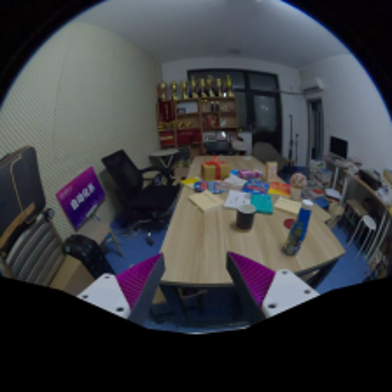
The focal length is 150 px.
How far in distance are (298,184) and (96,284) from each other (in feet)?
3.188

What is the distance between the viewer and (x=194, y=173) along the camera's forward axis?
4.486 ft

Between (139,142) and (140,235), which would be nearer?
(140,235)

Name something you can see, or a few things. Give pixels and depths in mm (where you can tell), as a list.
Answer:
- dark cup (245,219): 600 mm
- dark window (259,96)
- wooden shelf (197,109): 3083 mm
- purple sign (81,194): 1183 mm
- blue bottle (301,224): 415 mm
- long wooden table (211,245): 571 mm

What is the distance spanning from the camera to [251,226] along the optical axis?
2.060ft

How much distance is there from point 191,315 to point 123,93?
2.762 meters

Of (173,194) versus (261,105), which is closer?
(173,194)

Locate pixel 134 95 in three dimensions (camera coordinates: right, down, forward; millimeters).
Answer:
(-1055, -1668, 1984)

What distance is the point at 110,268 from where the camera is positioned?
1.032 metres

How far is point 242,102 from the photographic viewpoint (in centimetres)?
301.4

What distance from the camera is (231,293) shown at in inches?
41.81

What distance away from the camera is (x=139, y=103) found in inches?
87.14

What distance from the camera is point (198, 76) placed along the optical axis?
9.191 ft

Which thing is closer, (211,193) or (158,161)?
(211,193)

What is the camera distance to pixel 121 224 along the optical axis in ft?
6.221

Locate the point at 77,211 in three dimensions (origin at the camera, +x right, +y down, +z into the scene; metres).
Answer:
(-1.140, 0.151, 1.122)

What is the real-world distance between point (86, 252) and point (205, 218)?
2.852 ft

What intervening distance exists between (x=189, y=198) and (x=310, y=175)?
7.640ft
